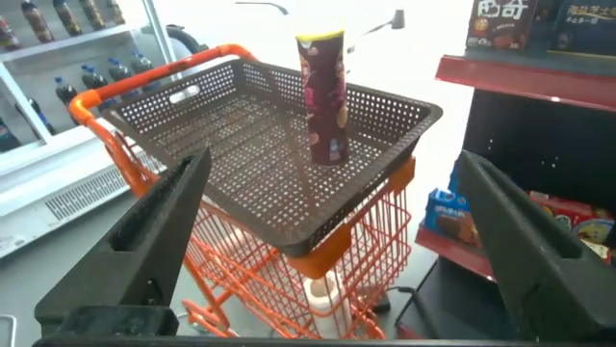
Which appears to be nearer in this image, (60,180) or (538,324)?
(538,324)

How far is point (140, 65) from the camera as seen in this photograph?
56.58 inches

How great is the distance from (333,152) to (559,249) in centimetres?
42.2

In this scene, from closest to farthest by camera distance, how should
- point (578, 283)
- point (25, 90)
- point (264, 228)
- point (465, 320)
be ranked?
point (578, 283) → point (264, 228) → point (465, 320) → point (25, 90)

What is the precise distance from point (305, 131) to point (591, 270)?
21.26 inches

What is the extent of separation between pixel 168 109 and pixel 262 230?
47.7 cm

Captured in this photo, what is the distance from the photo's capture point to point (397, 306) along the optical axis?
1102 mm

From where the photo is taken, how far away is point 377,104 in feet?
1.85

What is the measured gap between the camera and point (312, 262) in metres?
0.37

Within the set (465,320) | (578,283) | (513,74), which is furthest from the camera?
(465,320)

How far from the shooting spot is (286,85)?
672mm

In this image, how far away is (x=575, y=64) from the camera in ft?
1.44

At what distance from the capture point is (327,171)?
1.678ft

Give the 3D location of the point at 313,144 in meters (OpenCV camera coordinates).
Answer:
(0.010, -0.052, 0.494)

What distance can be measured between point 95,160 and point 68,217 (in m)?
0.32

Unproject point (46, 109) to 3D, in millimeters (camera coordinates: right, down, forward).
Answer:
(-1120, -294, 1342)

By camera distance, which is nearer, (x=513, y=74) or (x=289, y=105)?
(x=513, y=74)

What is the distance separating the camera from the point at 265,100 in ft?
2.29

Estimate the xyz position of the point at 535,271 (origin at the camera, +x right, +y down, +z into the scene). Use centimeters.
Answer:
(5.8, 2.4, 7.9)

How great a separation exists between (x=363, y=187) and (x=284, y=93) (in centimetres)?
38.7

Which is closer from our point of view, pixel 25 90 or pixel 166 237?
pixel 166 237

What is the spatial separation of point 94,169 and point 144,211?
1.79 metres

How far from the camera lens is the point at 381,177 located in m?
0.41
